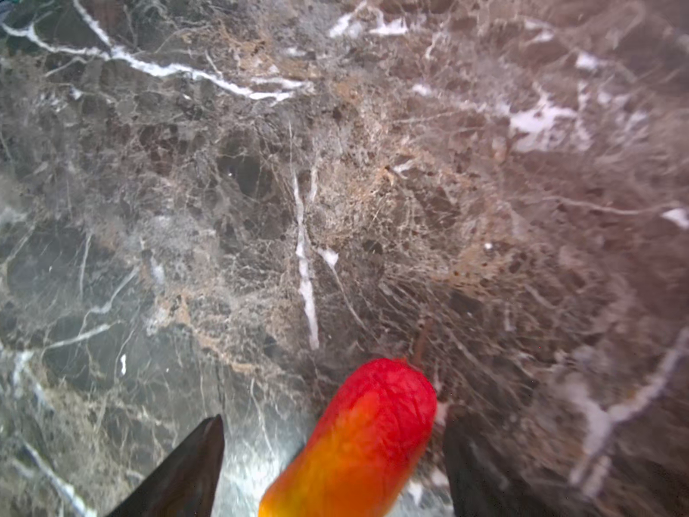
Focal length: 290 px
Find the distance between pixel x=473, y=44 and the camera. 153 mm.
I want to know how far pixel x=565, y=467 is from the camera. 111 mm.
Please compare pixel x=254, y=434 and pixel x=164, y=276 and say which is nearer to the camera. Pixel x=254, y=434.
